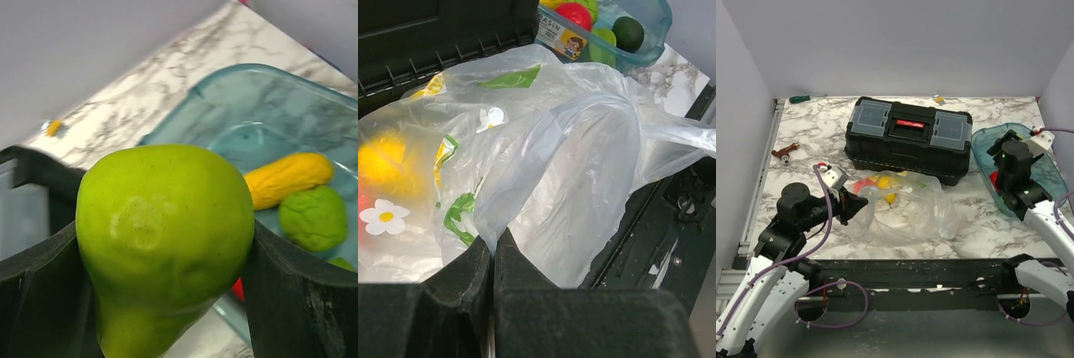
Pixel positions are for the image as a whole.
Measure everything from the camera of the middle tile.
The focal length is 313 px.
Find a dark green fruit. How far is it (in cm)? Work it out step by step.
Pixel: (627, 32)
Edges: (611, 28), (643, 39)
Apparent span = √((643 − 611)² + (39 − 28)²) = 34 px
Real span ≈ 6.2 cm
Depth = focal length × real span / apparent span = 313 × 6.2 / 34 = 57.1 cm
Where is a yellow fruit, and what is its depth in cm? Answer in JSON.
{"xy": [380, 163], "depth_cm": 29.5}
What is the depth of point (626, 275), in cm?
41.2
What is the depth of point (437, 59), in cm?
32.6
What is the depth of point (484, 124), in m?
0.273
